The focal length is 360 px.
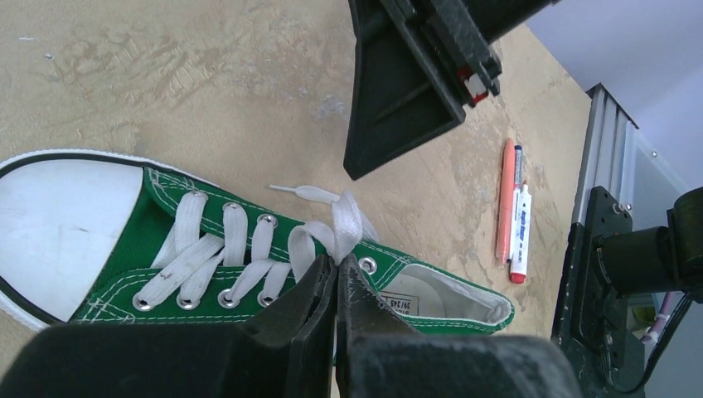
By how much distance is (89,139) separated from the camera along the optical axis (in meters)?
0.191

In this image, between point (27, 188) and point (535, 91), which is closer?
point (27, 188)

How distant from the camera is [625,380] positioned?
1.115ft

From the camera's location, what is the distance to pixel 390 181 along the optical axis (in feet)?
0.939

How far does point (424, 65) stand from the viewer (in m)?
0.158

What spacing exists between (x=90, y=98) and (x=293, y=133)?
0.119 metres

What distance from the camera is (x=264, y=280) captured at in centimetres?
15.7

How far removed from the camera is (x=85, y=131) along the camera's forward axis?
0.192m

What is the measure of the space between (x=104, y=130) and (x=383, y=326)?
0.658ft

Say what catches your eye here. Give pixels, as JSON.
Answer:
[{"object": "white lace", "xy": [347, 224]}]

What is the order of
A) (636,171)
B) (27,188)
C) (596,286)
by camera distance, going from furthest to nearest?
(636,171) > (596,286) > (27,188)

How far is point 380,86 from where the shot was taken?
0.608ft

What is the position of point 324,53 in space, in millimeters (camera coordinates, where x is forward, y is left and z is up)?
(292, 27, 123)

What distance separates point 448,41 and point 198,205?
13.5 centimetres

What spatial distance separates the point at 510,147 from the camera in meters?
0.369

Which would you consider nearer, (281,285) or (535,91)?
(281,285)

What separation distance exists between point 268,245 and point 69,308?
0.260 ft

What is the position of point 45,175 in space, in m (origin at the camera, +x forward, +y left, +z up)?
(0.142, 0.126, 0.011)
